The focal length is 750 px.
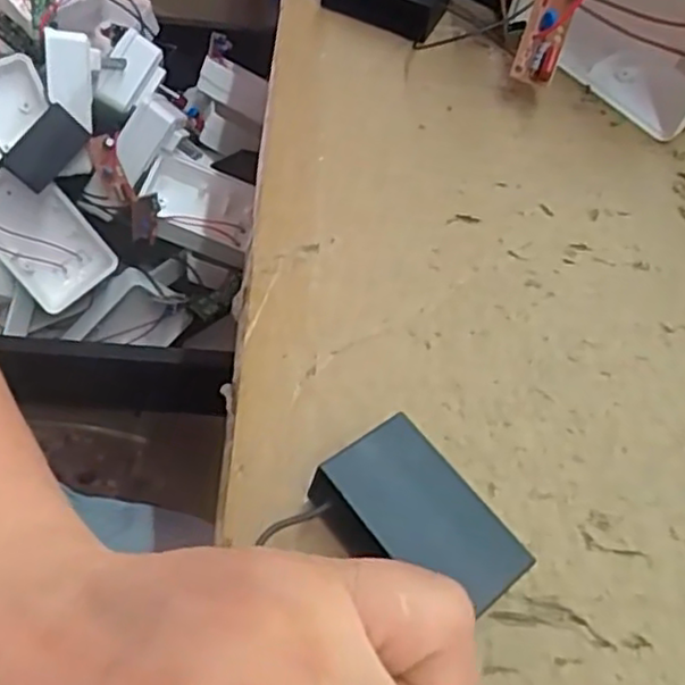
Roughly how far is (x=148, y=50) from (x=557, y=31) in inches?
12.31

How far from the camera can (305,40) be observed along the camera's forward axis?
1.009 ft

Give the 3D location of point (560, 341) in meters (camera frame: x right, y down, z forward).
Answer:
(0.067, -0.001, 0.231)

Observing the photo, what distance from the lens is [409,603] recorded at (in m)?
0.13

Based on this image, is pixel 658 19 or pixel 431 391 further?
pixel 658 19

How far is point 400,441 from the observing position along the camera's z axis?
0.19 metres

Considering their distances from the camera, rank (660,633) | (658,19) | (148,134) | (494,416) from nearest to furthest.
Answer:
(660,633), (494,416), (658,19), (148,134)

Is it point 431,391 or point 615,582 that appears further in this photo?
point 431,391

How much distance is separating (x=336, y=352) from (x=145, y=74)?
0.35 metres

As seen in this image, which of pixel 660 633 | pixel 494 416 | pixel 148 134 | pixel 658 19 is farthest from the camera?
pixel 148 134

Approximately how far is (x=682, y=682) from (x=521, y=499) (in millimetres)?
54

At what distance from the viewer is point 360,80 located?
0.29 m

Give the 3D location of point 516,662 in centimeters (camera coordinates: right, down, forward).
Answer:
(4.1, 7.5, 18.3)

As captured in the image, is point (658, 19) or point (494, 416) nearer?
point (494, 416)

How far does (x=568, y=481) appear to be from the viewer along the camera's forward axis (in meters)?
0.21

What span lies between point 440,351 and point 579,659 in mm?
88

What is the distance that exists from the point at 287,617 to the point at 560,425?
0.399 ft

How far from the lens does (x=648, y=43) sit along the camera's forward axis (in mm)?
289

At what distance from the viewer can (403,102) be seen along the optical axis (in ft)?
0.93

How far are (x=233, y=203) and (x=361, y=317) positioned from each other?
0.31 metres

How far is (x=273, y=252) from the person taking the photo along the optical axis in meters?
0.24

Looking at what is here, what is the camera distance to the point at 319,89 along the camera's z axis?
0.948ft

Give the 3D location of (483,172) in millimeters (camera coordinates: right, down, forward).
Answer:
(51, -62, 268)
